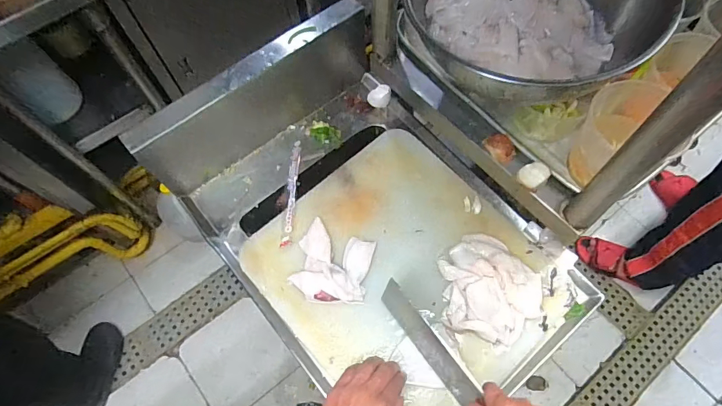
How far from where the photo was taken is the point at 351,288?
58.9 centimetres

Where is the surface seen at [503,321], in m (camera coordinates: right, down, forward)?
(0.194, 0.162, 0.551)

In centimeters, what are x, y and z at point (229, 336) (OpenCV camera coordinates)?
(-41.6, 42.6, 133.0)

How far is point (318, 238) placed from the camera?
626 millimetres

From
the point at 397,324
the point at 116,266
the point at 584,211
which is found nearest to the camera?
the point at 584,211

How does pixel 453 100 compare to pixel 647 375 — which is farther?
pixel 647 375

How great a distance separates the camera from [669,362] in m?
1.222

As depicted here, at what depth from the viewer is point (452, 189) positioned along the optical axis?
65.0 cm

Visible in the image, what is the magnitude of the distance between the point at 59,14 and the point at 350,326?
33.04 inches

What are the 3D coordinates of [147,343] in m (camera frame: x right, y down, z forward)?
(-0.667, 0.442, 1.324)

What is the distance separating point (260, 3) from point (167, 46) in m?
0.300

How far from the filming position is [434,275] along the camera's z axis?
0.603m

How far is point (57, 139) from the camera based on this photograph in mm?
1056

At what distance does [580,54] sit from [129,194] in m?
1.268

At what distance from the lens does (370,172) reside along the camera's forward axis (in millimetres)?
666

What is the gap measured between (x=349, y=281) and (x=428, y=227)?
0.145 metres

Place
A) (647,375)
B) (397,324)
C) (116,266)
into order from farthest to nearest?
(116,266), (647,375), (397,324)

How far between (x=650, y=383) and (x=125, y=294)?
1679 millimetres

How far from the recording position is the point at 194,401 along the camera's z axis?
1.252 m

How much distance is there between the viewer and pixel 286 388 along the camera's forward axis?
126.1 cm

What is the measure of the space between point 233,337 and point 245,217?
79.3 centimetres

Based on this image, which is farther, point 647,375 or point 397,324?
point 647,375

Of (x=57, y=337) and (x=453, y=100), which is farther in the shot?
(x=57, y=337)
